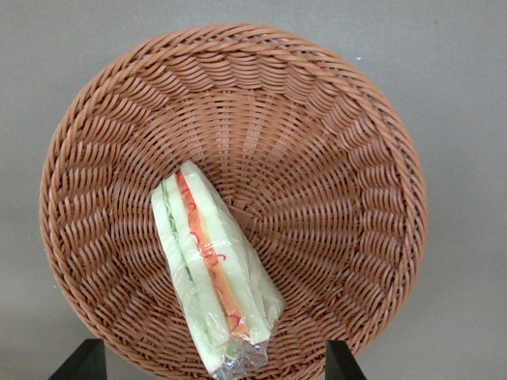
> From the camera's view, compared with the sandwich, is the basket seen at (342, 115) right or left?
right
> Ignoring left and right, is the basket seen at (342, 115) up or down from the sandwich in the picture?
up
